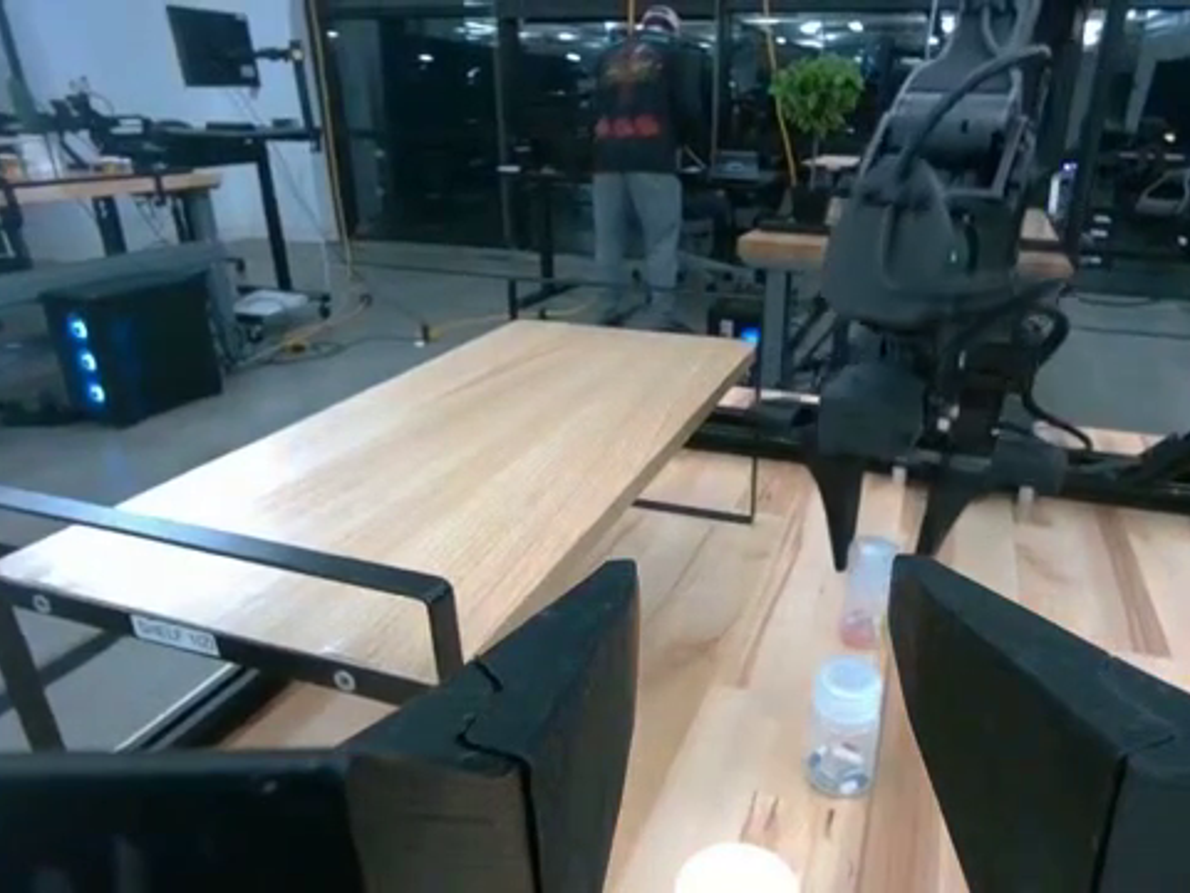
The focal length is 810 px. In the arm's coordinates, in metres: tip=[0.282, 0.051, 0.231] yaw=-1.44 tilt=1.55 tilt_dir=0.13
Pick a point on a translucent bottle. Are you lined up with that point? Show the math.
Translucent bottle: at (849, 690)
Spot straight below the gripper: below the picture
Offset right in the picture: about 0.068 m
Offset up in the picture: about 0.209 m
Picture right, in the arm's axes = (cos(yaw), sin(yaw)) = (cos(-1.44), sin(-1.44)) = (0.130, -0.991)
Picture up, in the arm's axes = (-sin(yaw), cos(yaw)) = (0.991, 0.130)
Move = offset right * picture right + offset up * picture up = 0.068 * (0.130, -0.991) + 0.209 * (0.991, 0.130) = (0.216, -0.040) m
Goal = tip + move = (0.282, 0.051) + (0.216, -0.040) = (0.498, 0.011) m
Distance to move = sqrt(0.216^2 + (-0.040)^2) = 0.220 m
Lined up (within 0.02 m)? 0.220 >= 0.02, so no
